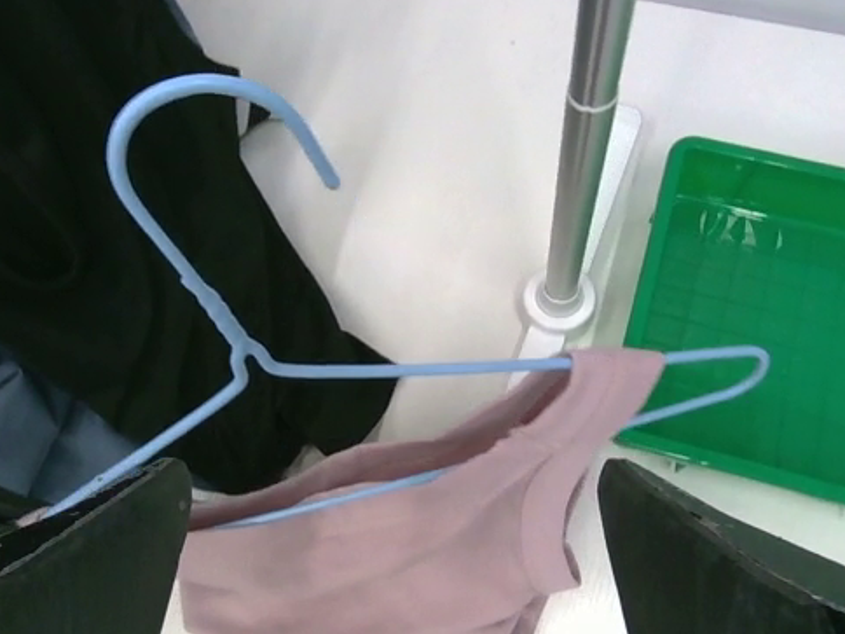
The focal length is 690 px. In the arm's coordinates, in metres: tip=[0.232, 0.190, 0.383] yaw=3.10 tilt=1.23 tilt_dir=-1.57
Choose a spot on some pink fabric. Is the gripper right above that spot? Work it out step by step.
Pink fabric: pixel (362, 626)
Going straight down, the gripper lands at: (439, 564)
Error right in the image ≈ -0.049 m
Error up in the image ≈ -0.031 m
Image right, in the arm's axes = (cos(yaw), sin(yaw)) = (cos(3.10), sin(3.10)) = (-0.999, 0.042)
Image up, in the arm's axes = (-sin(yaw), cos(yaw)) = (-0.042, -0.999)
Move = error right × image right + error up × image up = -0.049 × (-0.999, 0.042) + (-0.031) × (-0.042, -0.999) = (0.050, 0.029) m
Target = tip + move = (0.232, 0.190) + (0.050, 0.029) = (0.282, 0.219) m
Length of the move = √(0.050² + 0.029²) = 0.058 m
Lined up (within 0.02 m)? 0.058 ≥ 0.02, so no
